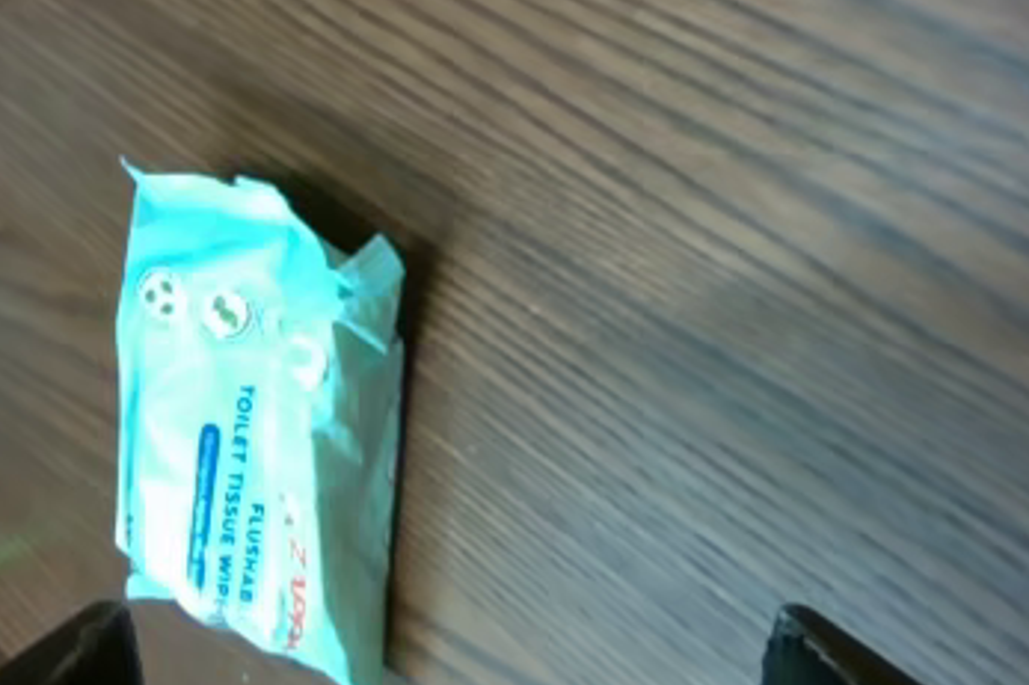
Q: How far should the jaws open to grab the teal wipes packet in millimeters?
A: 64 millimeters
